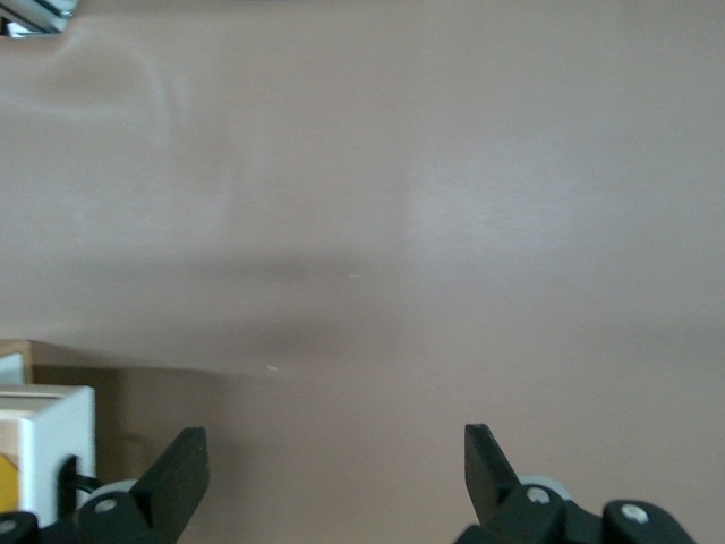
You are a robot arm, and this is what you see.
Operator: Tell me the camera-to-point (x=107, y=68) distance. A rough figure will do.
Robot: 52 centimeters
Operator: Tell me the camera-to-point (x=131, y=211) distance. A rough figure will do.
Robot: 53 centimeters
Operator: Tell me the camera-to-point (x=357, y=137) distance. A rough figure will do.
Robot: 51 centimeters
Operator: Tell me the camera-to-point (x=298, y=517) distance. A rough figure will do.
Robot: 55 centimeters
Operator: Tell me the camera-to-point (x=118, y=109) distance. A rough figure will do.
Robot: 52 centimeters
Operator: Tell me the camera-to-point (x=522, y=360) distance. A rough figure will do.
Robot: 52 centimeters
